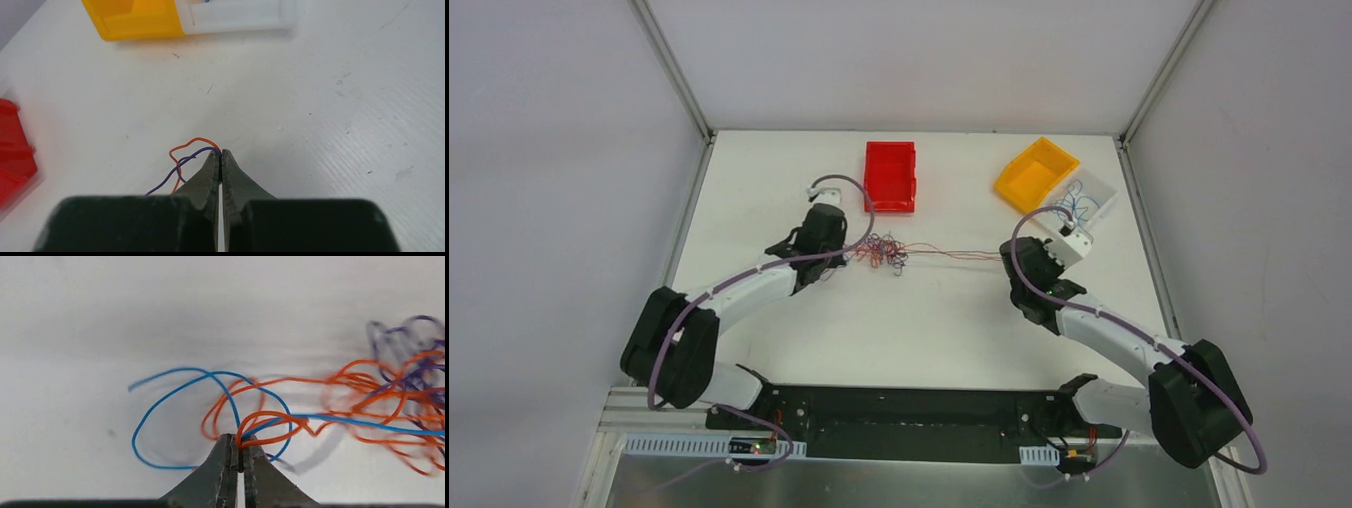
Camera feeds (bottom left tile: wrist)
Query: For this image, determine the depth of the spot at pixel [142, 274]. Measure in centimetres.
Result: About 21.1 centimetres from the camera.
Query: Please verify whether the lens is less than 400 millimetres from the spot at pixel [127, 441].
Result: yep
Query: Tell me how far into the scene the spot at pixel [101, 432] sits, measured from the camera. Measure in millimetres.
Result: About 213 millimetres.
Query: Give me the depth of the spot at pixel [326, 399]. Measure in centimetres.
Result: It's about 20.3 centimetres away.
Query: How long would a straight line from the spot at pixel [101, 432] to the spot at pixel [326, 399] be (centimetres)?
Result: Roughly 14.2 centimetres in a straight line.
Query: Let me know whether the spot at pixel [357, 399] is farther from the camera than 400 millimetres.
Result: nope
